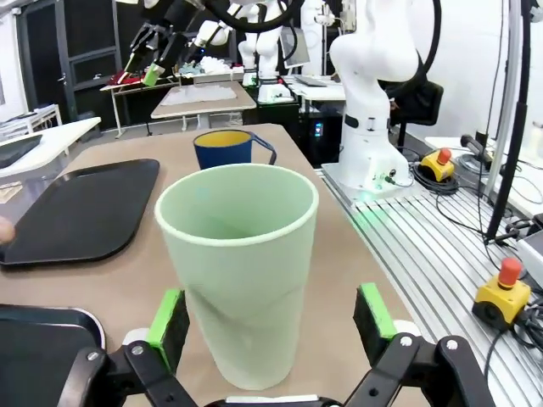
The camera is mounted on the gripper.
The mug at 229,149 — depth? Give it in mm. A rough figure will do. Leave out the unit. 365
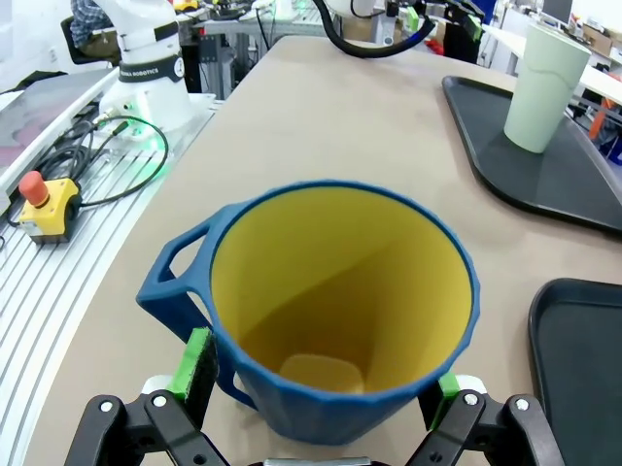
The emergency-stop box at 44,204 — depth? Give it in mm. A rough figure will do. Leave out the unit. 392
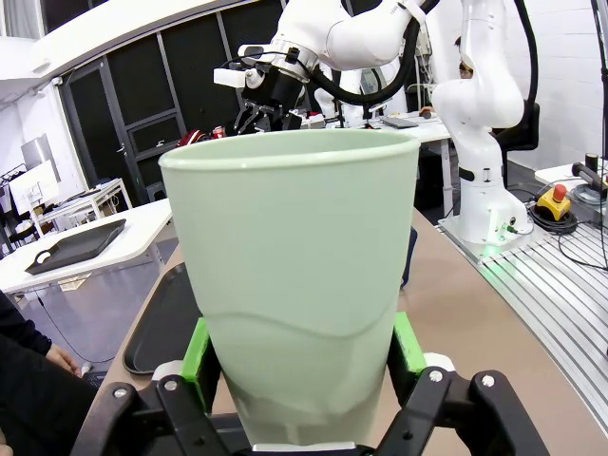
The tumbler at 294,238 — depth? Give it in mm. A rough figure will do. Leave out the unit. 75
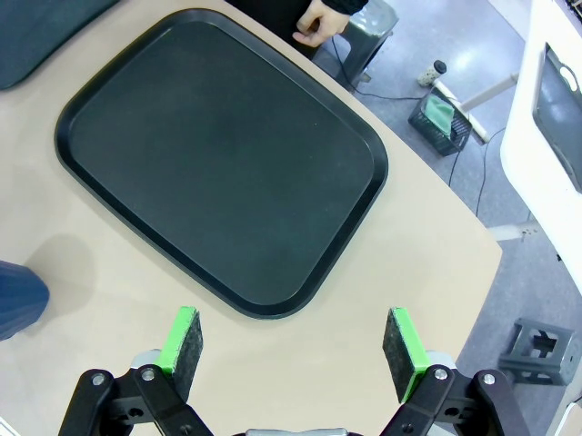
Pixel 376,101 — depth? Give it in mm. A rough figure will do. Leave out the unit. 1457
